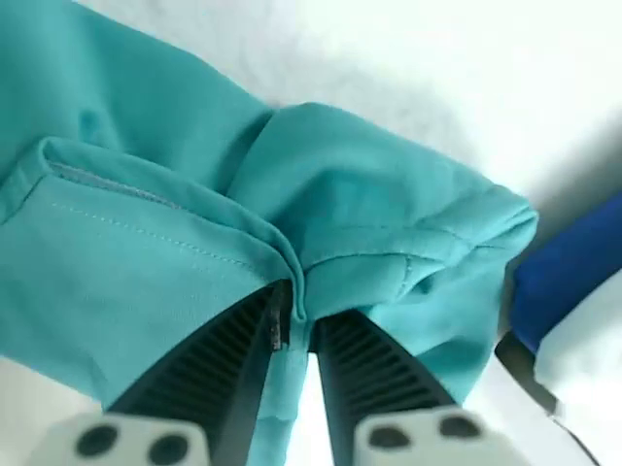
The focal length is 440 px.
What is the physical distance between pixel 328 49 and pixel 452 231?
0.074 metres

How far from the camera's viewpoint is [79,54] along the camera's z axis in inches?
5.24

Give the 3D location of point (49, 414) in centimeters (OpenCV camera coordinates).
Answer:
(-11.2, 8.2, 19.3)

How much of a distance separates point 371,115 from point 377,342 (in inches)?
3.34

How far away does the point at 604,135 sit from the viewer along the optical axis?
160 mm

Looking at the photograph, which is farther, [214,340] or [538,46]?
[538,46]

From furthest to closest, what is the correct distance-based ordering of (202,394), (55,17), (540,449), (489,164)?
(540,449), (489,164), (55,17), (202,394)

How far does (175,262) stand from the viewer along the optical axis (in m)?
0.144

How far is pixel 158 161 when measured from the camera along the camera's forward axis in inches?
5.51

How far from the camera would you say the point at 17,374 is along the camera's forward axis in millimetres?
187

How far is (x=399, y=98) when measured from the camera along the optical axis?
155mm

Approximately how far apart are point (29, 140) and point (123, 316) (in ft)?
0.206

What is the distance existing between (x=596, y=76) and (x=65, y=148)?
0.583 feet

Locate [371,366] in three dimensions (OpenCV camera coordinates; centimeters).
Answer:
(1.4, 3.0, 9.6)

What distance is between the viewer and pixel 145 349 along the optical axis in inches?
6.01

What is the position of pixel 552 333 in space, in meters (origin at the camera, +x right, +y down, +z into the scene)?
(0.082, 0.035, 0.147)

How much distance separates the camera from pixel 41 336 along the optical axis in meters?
0.153

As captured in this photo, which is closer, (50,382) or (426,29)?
(426,29)

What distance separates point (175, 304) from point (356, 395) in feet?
0.266

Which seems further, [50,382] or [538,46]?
[50,382]

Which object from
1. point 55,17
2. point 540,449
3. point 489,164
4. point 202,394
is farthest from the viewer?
point 540,449

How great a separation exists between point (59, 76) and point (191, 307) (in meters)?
0.082

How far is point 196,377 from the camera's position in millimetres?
91
